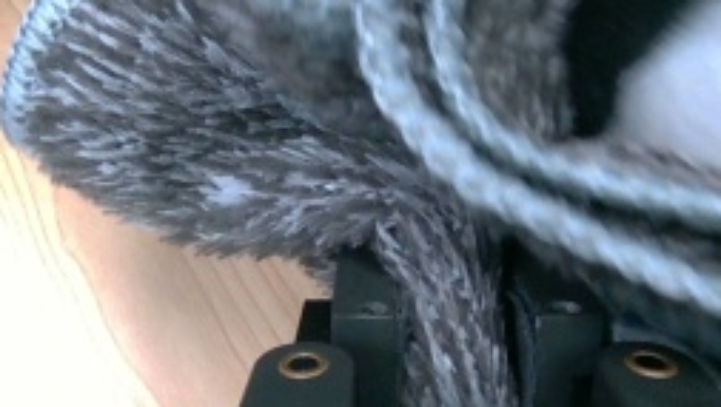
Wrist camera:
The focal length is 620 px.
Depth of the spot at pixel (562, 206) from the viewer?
71 millimeters.
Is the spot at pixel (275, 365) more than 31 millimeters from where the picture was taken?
Yes.
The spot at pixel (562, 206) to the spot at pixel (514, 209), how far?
6 millimeters.
